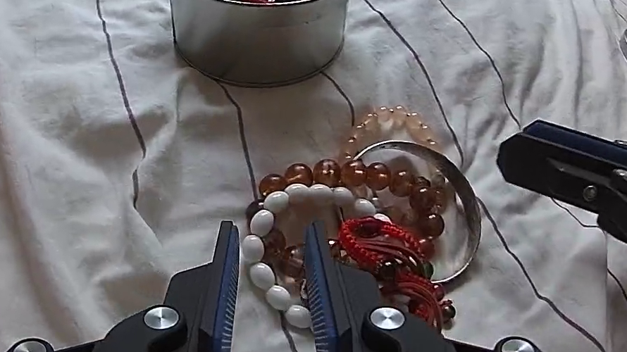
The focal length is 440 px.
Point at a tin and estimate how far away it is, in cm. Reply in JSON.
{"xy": [263, 6], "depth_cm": 18.5}
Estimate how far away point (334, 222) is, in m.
0.169
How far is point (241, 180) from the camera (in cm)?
17.5
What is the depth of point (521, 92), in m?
0.234
